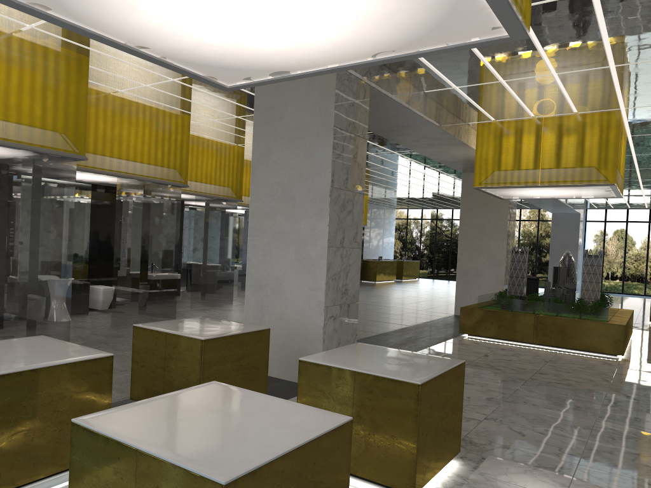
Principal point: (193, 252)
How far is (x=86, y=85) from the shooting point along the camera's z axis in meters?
10.8

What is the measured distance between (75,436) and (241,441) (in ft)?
3.58

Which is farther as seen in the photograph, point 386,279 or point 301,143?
point 386,279

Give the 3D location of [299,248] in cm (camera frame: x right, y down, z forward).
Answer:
(182, -6, 935)

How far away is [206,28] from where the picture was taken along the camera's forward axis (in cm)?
455

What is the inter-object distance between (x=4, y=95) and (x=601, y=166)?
1352 cm

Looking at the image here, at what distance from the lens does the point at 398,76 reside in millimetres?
10965

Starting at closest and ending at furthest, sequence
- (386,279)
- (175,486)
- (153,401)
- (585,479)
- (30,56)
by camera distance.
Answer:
(175,486) → (153,401) → (585,479) → (30,56) → (386,279)

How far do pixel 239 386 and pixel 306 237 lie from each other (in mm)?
3089

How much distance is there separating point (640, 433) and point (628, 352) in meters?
8.16

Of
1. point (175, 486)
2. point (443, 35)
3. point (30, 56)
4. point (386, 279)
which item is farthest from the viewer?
point (386, 279)

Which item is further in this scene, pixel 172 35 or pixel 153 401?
pixel 172 35

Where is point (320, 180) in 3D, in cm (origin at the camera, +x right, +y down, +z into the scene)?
(213, -121, 911)

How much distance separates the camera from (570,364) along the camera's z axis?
1209 cm

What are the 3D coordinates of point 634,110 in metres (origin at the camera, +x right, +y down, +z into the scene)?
(10.33, -3.32, 12.69)

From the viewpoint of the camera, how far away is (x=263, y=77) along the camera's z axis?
19.1 ft

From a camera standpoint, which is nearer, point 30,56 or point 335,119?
point 335,119

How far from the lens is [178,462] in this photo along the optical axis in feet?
9.78

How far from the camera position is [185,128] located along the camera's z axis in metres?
15.4

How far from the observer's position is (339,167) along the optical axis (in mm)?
9183

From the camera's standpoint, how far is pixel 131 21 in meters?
4.47

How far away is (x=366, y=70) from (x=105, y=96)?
20.5 ft

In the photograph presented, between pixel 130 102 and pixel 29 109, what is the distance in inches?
171
